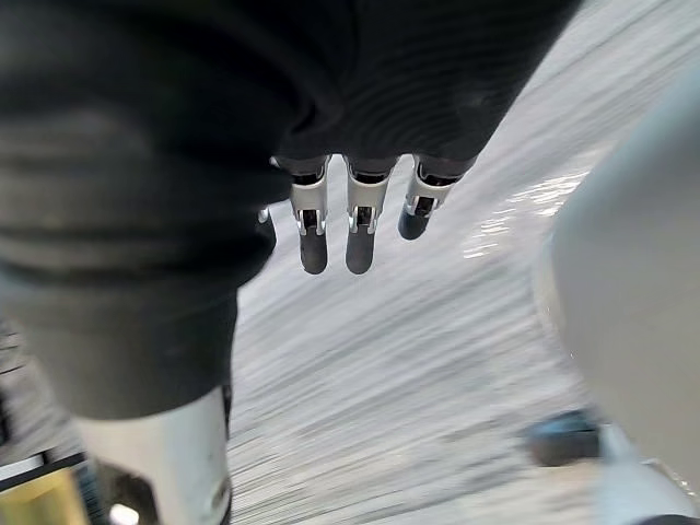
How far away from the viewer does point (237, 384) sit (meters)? Looks like 0.741 m.
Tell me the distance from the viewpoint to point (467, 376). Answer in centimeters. 51.7 cm, roughly.
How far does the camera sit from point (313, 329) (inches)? It's about 25.6 in away.
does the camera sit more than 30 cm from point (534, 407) yes
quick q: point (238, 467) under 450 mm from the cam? no
